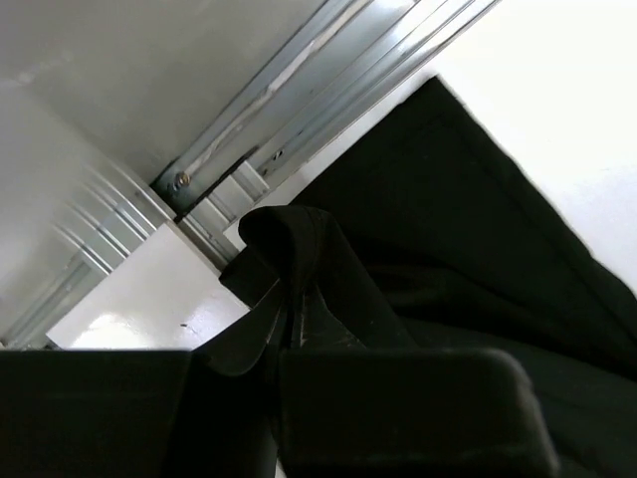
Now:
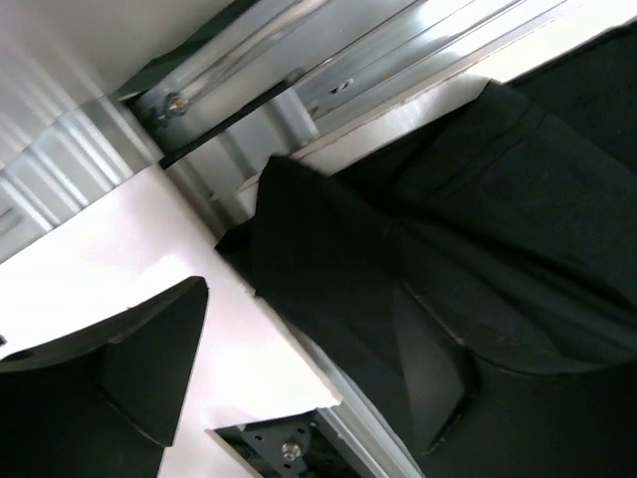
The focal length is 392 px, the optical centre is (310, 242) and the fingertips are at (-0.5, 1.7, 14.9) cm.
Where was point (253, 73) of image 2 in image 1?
[227, 153]
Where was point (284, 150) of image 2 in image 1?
[250, 199]
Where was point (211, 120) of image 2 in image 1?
[204, 187]
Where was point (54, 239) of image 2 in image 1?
[111, 281]
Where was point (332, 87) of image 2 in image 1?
[273, 155]
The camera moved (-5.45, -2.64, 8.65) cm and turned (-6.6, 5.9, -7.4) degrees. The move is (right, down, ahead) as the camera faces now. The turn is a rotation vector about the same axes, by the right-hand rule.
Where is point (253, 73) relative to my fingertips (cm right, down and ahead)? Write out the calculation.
Match in image 1: (227, 153)
Lens distortion: small
Corrected for the turn = (227, 153) rotated by (6.6, -5.9, 7.4) degrees = (196, 88)
Shift in x = 196 − 253 = -57 px
Pixels from centre = 196 − 310 = -114 px
Depth = (focal length × move right − pixels from centre × move ahead) / shift = (392 × (-5.45) − (-114) × 8.65) / (-57) = (-2136.4 − (-986.1)) / (-57) = -1150.3 / (-57) = 20.2 cm
Right of the camera = (x − centre x) × depth / focal length = (253 − 310) × 20.2 / 392 = -2.9 cm
Down from the camera = (y − centre y) × depth / focal length = (73 − 242) × 20.2 / 392 = -8.7 cm
From the fingertips = (right, down, depth) − fingertips = (-2.9, -8.7, 20.2) − (-0.5, 1.7, 14.9) = (-2.4, -10.4, 5.3) cm
Between the fingers? no
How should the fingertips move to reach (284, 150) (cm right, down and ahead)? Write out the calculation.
Match in image 1: (250, 199)
Lens distortion: small
Corrected for the turn = (250, 199) rotated by (6.6, -5.9, 7.4) degrees = (216, 141)
Shift in x = 216 − 284 = -68 px
Pixels from centre = 216 − 310 = -94 px
Depth = (focal length × move right − pixels from centre × move ahead) / shift = (392 × (-5.45) − (-94) × 8.65) / (-68) = (-2136.4 − (-813.1)) / (-68) = -1323.3 / (-68) = 19.5 cm
Right of the camera = (x − centre x) × depth / focal length = (284 − 310) × 19.5 / 392 = -1.3 cm
Down from the camera = (y − centre y) × depth / focal length = (150 − 242) × 19.5 / 392 = -4.6 cm
From the fingertips = (right, down, depth) − fingertips = (-1.3, -4.6, 19.5) − (-0.5, 1.7, 14.9) = (-0.8, -6.3, 4.6) cm
Between the fingers? no
